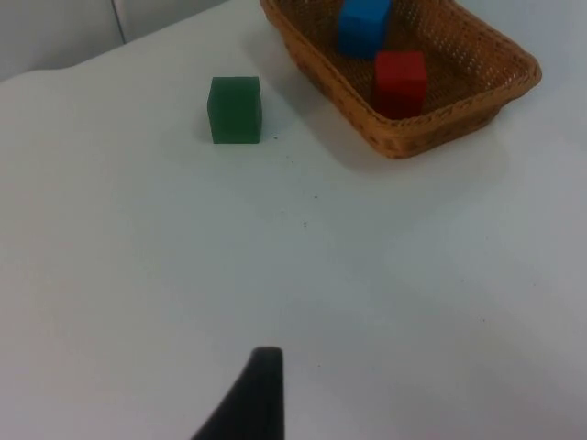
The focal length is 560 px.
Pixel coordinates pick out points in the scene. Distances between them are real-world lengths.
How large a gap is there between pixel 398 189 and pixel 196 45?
34.4cm

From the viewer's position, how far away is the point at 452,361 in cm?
42.8

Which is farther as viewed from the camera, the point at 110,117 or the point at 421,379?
the point at 110,117

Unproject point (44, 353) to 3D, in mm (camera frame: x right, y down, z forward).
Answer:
(-196, 96, 441)

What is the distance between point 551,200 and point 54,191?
1.564ft

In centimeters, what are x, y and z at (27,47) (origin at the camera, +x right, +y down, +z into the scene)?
(-32.0, -21.7, 67.3)

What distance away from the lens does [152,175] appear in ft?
1.860

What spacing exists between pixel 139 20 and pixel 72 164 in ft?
0.883

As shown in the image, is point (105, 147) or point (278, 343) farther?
point (105, 147)

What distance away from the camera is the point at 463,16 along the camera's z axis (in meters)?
0.628

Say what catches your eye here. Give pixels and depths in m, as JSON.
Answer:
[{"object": "basket", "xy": [440, 118], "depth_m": 0.515}, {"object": "blue cube", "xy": [362, 26], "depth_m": 0.634}, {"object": "red cube", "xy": [401, 82], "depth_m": 0.557}, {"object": "green cube", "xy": [236, 109], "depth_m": 0.560}]

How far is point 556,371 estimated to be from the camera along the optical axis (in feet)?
1.379

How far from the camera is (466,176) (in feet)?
1.818

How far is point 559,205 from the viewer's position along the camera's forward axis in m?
0.526

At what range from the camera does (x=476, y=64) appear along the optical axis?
0.620 m

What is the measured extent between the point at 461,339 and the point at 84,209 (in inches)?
14.20

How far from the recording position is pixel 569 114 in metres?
0.611

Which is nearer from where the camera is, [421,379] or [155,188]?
[421,379]
